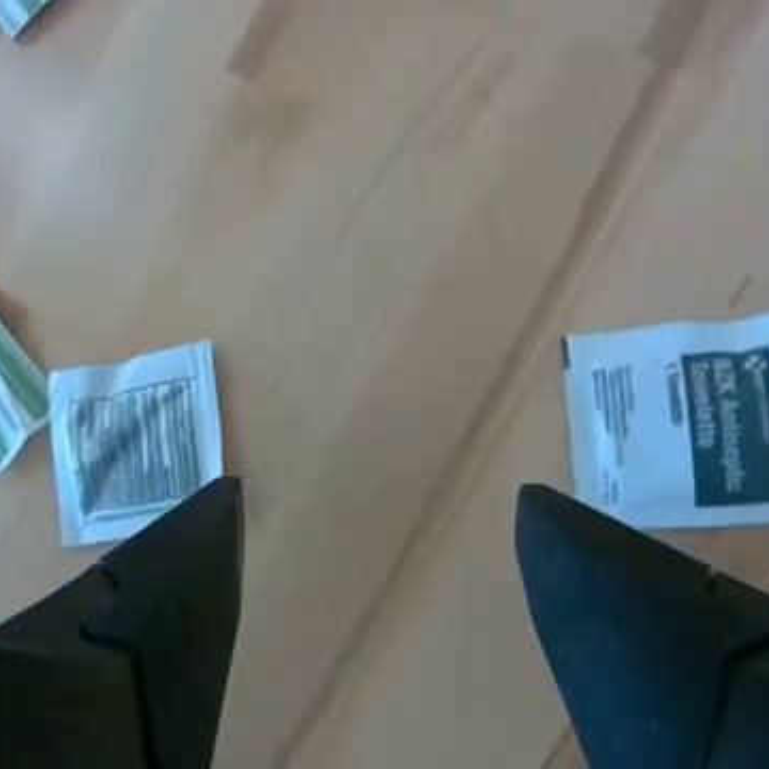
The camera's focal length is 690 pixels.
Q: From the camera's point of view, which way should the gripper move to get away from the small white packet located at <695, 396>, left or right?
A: Left.
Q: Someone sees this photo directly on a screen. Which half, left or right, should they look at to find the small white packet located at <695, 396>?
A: Right.
